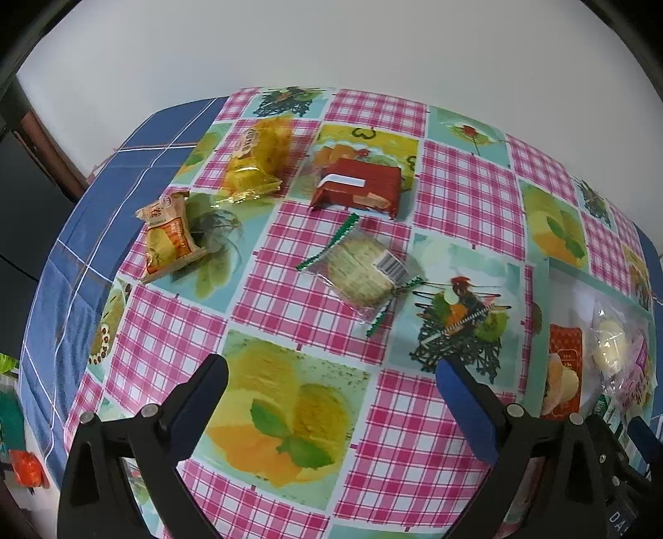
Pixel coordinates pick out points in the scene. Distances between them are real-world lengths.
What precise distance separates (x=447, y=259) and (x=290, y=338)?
14.7 cm

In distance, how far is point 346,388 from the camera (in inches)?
6.76

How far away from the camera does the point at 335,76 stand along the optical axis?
276 mm

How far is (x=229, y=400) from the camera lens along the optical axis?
0.17 m

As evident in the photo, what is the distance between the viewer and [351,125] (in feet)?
0.85

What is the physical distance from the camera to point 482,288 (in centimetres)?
19.3

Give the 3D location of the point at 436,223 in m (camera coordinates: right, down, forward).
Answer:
(0.098, -0.056, 0.215)

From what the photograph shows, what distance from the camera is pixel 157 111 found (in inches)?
15.21

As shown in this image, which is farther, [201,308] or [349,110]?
[349,110]

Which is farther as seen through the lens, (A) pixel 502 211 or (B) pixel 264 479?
(A) pixel 502 211

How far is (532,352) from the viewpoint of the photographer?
0.16 m

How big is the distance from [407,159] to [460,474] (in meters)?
0.30

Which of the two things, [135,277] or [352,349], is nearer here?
[352,349]

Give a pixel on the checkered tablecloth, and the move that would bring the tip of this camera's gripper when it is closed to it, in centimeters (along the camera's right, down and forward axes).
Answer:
(290,290), offset (-3.2, -3.0, 7.2)

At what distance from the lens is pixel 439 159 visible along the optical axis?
23.8 centimetres

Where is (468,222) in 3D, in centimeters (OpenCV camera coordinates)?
(13.2, -6.0, 21.3)

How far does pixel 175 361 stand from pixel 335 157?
252 mm

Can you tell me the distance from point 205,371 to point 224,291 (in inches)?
5.03
